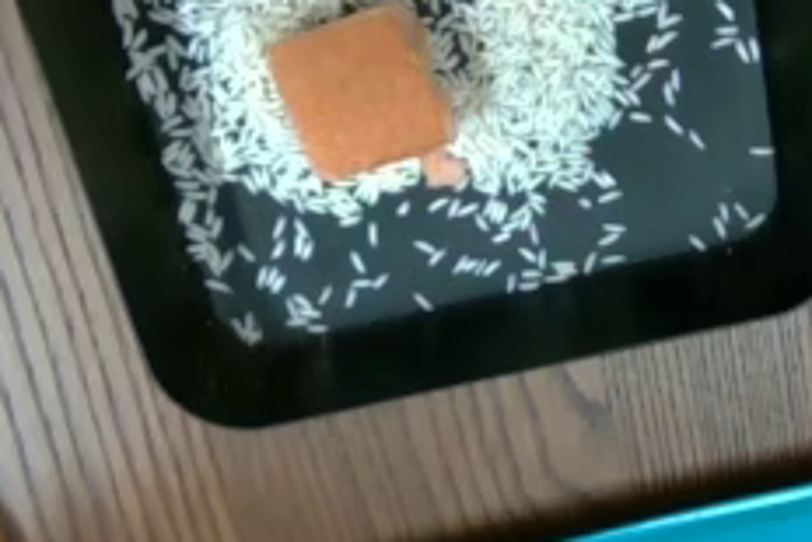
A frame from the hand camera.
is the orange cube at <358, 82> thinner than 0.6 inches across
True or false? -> false
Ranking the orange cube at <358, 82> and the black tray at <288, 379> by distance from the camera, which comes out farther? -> the black tray
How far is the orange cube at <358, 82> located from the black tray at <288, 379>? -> 3.5 inches
